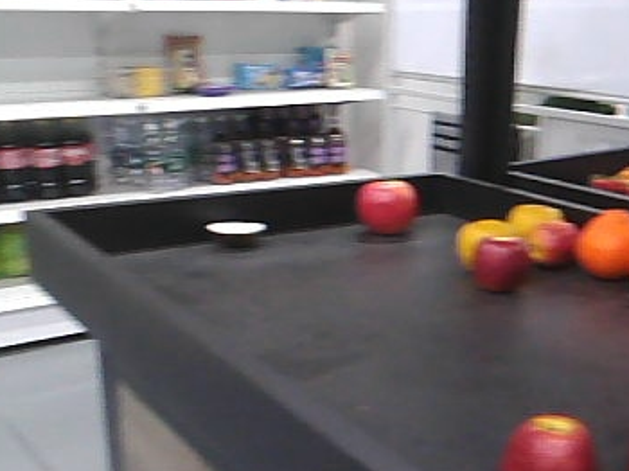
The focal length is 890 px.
- For this image, determine the depth of the black post. Report lengths in metres. Answer in JSON.
- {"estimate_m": 1.50}
- width of the dark red apple at pixel [387, 202] (metres)? Answer in JSON.
- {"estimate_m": 0.10}
- Work out how far the dark red apple at pixel [387, 202] is from the camera's viewpoint. Report lengths in metres. Answer in JSON.
- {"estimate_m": 1.41}
